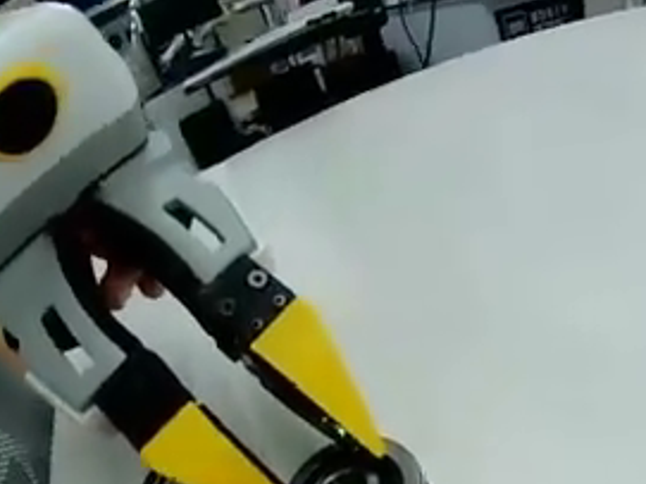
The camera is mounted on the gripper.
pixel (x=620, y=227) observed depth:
201 mm
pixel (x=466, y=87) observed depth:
497 mm
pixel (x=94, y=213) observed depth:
154 mm
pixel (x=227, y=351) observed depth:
137 mm
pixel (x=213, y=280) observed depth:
140 mm
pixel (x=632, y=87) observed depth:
359 mm
